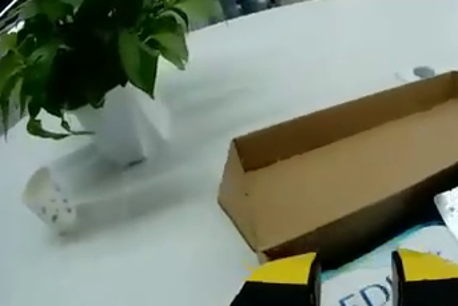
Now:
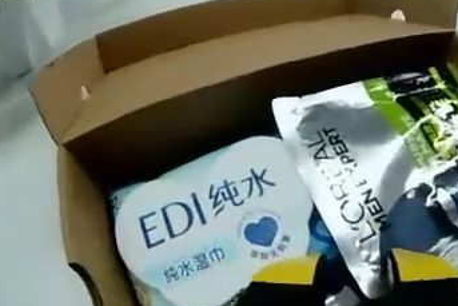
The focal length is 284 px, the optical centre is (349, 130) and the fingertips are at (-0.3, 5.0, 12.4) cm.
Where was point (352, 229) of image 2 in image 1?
out of view
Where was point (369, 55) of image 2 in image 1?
out of view
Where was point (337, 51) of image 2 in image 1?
out of view
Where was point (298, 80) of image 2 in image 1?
[447, 178]
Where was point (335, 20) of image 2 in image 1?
[445, 109]
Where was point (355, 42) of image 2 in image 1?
out of view
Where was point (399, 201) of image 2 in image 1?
out of view
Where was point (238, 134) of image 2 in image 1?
[403, 223]
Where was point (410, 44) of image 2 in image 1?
out of view
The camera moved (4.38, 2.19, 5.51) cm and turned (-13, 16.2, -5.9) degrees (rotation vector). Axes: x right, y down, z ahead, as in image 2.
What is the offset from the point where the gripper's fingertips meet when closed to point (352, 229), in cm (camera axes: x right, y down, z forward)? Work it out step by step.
Same point in image 1: out of view, so can't triangulate
Depth by eye ≈ 12.8 cm
Right of the camera = (x - centre x) · depth / focal length = (352 - 349) · 12.8 / 284 = 0.1 cm
Down from the camera = (y - centre y) · depth / focal length = (229 - 130) · 12.8 / 284 = 4.5 cm
From the fingertips = (right, down, depth) - fingertips = (0.1, 4.5, 12.8) - (-0.3, 5.0, 12.4) = (0.4, -0.5, 0.4) cm
Between the fingers? yes
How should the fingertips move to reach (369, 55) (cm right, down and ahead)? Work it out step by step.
Same point in image 1: out of view, so can't triangulate
Depth by eye ≈ 18.4 cm
Right of the camera = (x - centre x) · depth / focal length = (369 - 349) · 18.4 / 284 = 1.3 cm
Down from the camera = (y - centre y) · depth / focal length = (55 - 130) · 18.4 / 284 = -4.9 cm
From the fingertips = (right, down, depth) - fingertips = (1.3, -4.9, 18.4) - (-0.3, 5.0, 12.4) = (1.6, -9.9, 6.0) cm
Between the fingers? no
